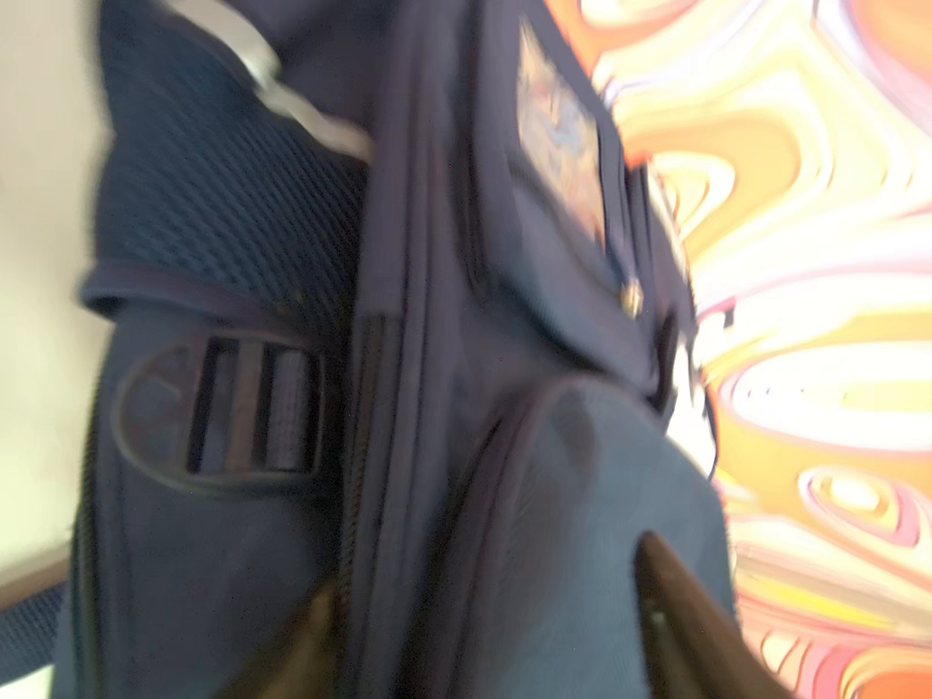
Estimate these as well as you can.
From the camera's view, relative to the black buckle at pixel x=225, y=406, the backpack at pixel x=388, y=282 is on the right.
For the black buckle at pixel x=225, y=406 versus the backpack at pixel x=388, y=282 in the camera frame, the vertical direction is down.
